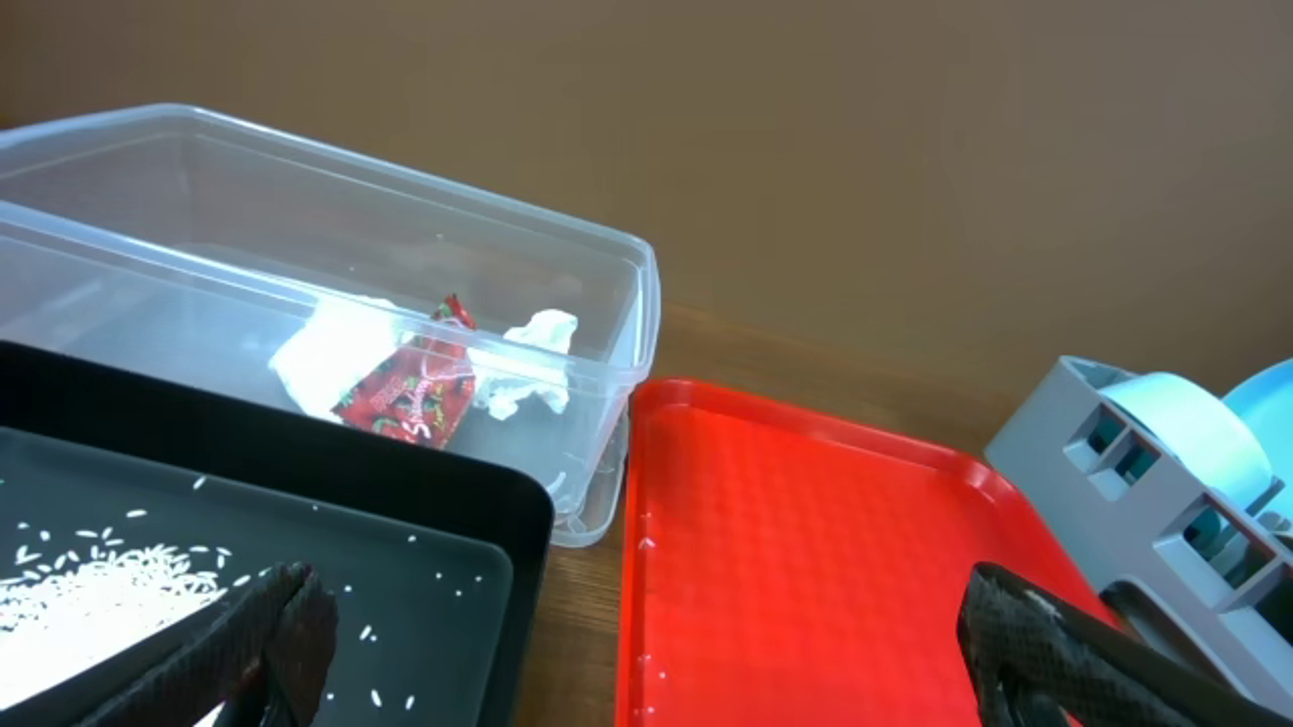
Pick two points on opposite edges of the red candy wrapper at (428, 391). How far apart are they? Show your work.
Physical size ≈ 4.7 cm
Opposite edges: (371, 375), (470, 404)
Size in pixels = sqrt((470 - 371)^2 + (404 - 375)^2) = 103 px
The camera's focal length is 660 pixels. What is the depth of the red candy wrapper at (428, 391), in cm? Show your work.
Depth = focal length * physical size / size in pixels = 660 * 4.7 / 103 = 30.1 cm
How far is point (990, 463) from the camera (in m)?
0.55
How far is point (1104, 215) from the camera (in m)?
0.60
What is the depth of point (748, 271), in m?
0.62
